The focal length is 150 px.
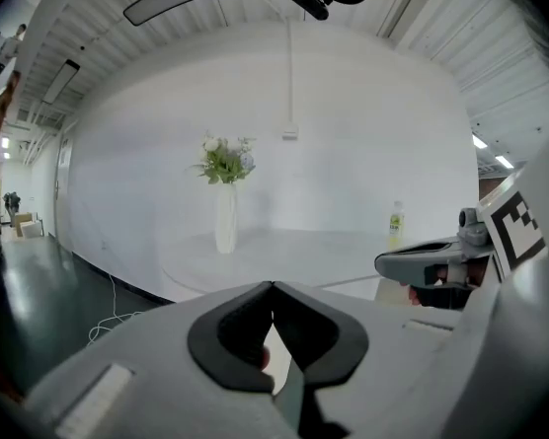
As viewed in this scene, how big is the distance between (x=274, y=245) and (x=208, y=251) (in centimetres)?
23.8

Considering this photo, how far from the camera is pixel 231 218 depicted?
1.393 ft

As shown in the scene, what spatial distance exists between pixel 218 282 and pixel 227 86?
3.878 ft

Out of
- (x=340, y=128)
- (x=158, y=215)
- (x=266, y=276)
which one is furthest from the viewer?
(x=158, y=215)

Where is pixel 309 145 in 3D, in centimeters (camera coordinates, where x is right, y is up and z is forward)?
(20.8, 43.6, 80.8)

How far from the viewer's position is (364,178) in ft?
2.657

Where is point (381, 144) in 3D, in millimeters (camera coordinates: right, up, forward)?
(694, 476, 776)

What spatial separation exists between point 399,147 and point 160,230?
5.801 feet

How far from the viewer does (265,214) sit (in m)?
0.869

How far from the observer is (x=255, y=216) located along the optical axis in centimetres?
87.3

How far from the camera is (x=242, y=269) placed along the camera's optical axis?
34.8cm

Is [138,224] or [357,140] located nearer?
[357,140]

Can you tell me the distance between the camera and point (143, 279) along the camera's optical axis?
3.242 feet

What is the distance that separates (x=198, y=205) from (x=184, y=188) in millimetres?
161

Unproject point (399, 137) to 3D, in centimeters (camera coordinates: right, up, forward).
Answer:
(85.6, 54.7, 75.8)

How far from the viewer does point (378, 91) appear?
2.378 ft

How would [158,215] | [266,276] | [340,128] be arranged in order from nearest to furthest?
[266,276] < [340,128] < [158,215]

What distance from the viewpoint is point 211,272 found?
0.319m

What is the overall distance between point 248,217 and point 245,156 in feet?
1.688

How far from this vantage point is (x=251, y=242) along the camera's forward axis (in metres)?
0.573

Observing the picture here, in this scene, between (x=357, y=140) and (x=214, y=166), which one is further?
(x=357, y=140)

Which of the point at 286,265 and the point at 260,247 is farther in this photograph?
the point at 260,247

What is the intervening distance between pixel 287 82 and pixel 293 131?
15.48 inches
